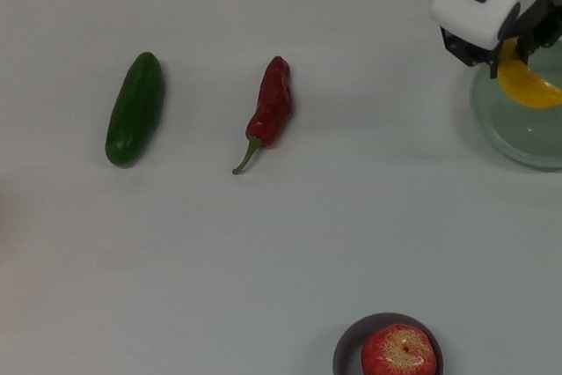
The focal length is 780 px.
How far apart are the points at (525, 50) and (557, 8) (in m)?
0.061
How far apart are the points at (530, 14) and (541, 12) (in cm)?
1.5
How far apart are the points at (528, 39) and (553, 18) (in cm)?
3.2
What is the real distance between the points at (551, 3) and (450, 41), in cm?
10.3
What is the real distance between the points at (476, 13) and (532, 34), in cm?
14.8
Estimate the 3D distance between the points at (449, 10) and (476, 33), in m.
0.030
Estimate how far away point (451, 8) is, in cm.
65.2
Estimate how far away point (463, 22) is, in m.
0.650
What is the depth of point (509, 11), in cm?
64.3
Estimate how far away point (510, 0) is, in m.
0.640
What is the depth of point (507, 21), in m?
0.651
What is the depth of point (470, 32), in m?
0.651
